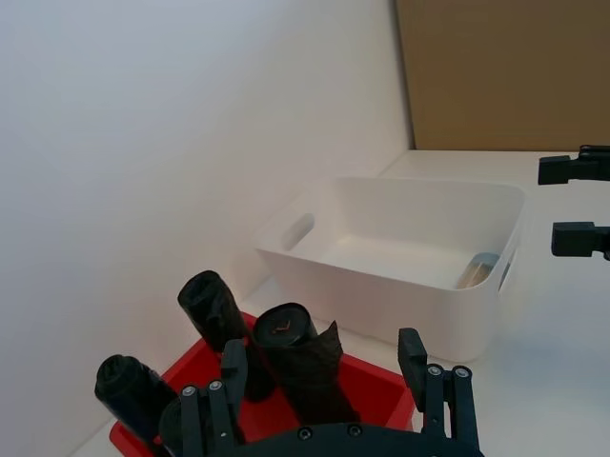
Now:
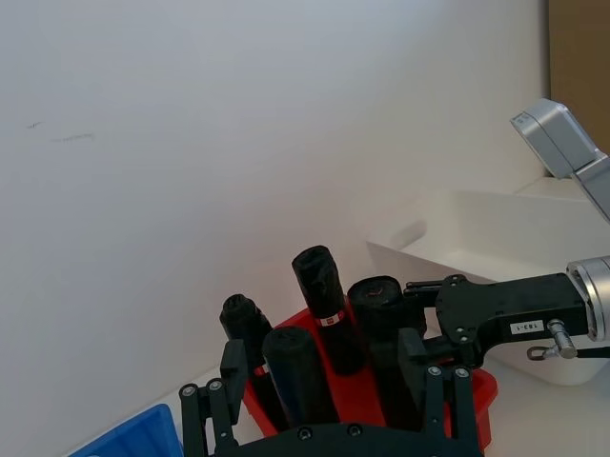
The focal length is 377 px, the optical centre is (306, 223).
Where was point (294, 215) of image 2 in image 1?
[169, 230]
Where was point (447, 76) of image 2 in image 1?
[313, 58]
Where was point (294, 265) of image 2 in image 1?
[182, 301]
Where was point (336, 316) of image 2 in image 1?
hidden
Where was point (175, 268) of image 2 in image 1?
[21, 327]
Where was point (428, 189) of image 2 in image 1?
[309, 177]
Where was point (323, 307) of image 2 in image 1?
[222, 339]
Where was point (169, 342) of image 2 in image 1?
[29, 420]
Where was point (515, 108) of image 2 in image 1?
[377, 86]
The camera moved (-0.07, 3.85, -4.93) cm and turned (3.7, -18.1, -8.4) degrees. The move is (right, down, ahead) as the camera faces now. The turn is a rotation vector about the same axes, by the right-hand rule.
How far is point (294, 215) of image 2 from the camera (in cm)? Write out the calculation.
In image 1: (169, 230)
Lens distortion: small
Corrected for the turn = (169, 230) rotated by (-3.7, 18.1, 8.4) degrees = (292, 243)
Parallax in y = 243 - 215 = 28 px
Pixels from centre = 243 - 223 = 20 px
Depth = (focal length · move down - pixels from centre · move ahead) / parallax = (377 · 3.85 - 20 · (-4.93)) / 28 = (1451.45 - (-98.6)) / 28 = 1550.05 / 28 = 55.4 cm
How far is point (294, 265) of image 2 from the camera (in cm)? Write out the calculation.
In image 1: (182, 301)
Lens distortion: small
Corrected for the turn = (182, 301) rotated by (-3.7, 18.1, 8.4) degrees = (293, 312)
Parallax in y = 312 - 265 = 47 px
Pixels from centre = 312 - 223 = 89 px
Depth = (focal length · move down - pixels from centre · move ahead) / parallax = (377 · 3.85 - 89 · (-4.93)) / 47 = (1451.45 - (-438.77)) / 47 = 1890.22 / 47 = 40.2 cm
